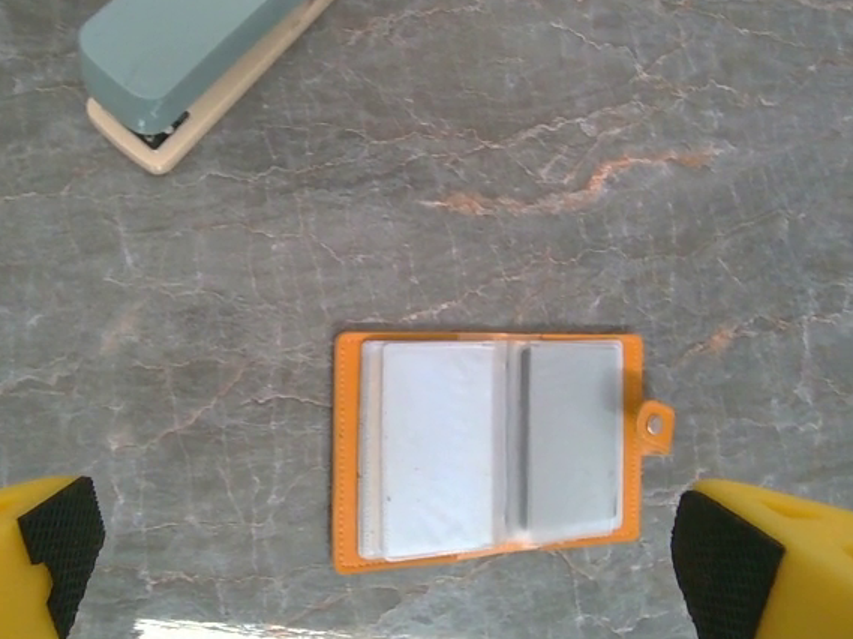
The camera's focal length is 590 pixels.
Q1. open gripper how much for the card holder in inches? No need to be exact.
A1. 4 inches.

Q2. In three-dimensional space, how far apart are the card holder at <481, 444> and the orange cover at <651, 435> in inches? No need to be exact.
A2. 3 inches.

